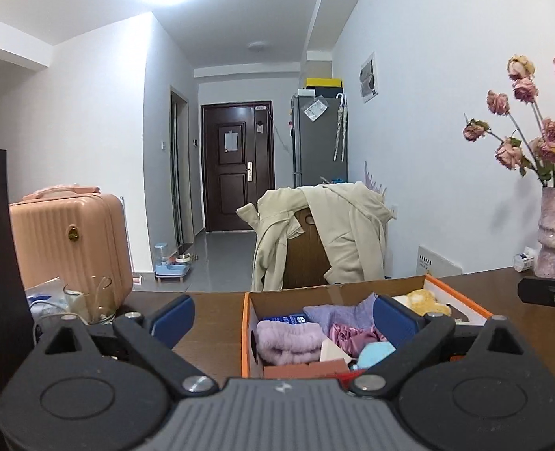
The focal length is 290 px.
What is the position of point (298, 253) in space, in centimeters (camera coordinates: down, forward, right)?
(10.8, 112.8, 8.1)

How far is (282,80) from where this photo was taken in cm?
435.1

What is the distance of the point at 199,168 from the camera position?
4561 millimetres

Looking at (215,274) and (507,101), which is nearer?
(507,101)

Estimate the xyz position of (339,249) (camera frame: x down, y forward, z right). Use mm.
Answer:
(92, 1104, 234)

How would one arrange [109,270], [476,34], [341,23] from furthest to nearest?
[341,23], [476,34], [109,270]

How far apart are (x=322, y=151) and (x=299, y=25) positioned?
1549 millimetres

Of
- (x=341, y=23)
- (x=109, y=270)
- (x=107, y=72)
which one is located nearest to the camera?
(x=109, y=270)

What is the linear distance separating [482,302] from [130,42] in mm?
3228

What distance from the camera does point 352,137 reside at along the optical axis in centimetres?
274.3

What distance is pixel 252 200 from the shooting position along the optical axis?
473.5 centimetres

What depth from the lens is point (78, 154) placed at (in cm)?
239.9

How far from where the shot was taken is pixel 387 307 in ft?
0.410

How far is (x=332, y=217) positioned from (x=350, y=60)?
7.145 ft

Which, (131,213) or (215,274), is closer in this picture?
(131,213)

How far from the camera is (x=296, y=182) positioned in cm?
310.3

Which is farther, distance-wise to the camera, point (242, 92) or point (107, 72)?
point (242, 92)

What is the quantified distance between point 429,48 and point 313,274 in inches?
48.81

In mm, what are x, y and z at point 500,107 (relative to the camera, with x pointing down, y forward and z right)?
(-299, 541, 561)

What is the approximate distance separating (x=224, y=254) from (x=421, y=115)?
2806 mm

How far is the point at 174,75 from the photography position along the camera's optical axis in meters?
3.189

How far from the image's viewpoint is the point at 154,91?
2.610 metres

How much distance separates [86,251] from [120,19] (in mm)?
3061
